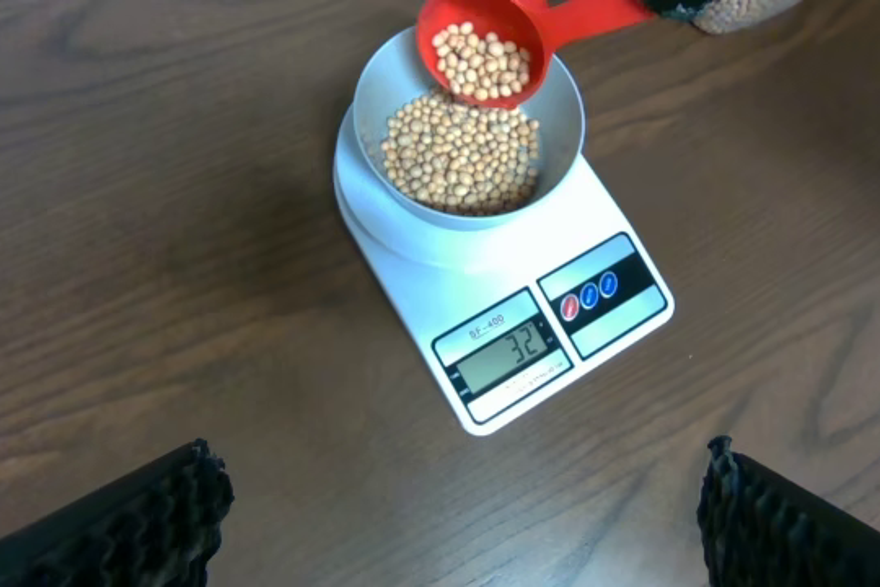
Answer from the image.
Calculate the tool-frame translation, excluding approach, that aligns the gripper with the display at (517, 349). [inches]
1 in right, 4 in down
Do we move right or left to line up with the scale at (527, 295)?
right
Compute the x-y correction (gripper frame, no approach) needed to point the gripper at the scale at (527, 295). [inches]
1 in right, 3 in down
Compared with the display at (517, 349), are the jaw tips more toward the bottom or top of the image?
bottom
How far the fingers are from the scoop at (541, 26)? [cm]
20 cm
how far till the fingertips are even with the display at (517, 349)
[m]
0.19 m
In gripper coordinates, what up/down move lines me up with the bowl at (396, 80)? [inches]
2 in up
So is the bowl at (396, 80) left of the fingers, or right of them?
left
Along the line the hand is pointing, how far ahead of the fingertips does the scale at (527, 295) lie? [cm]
21 cm
